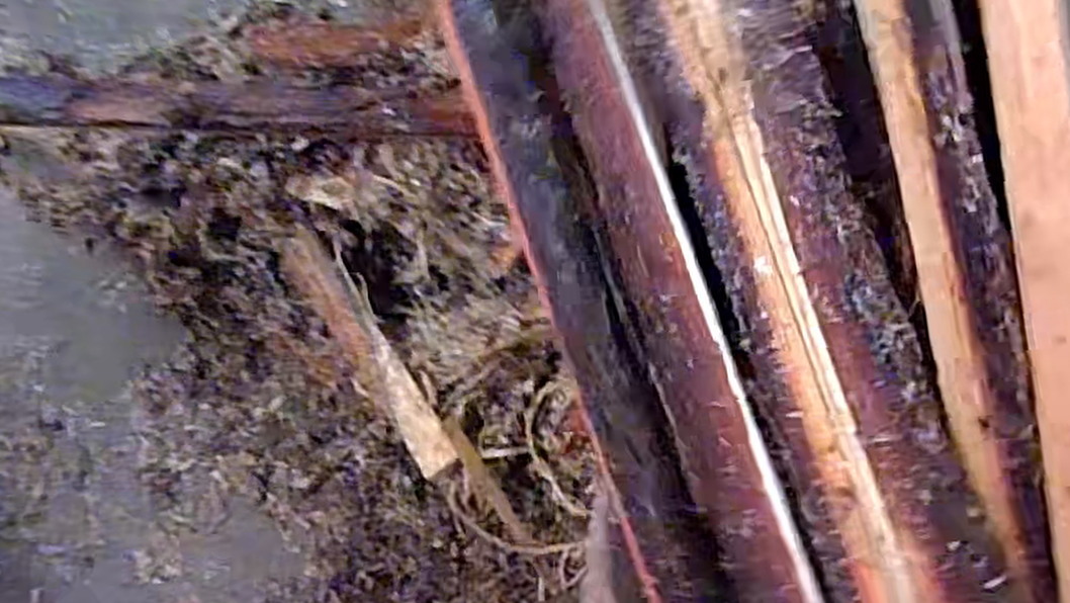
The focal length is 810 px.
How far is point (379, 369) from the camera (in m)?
0.305
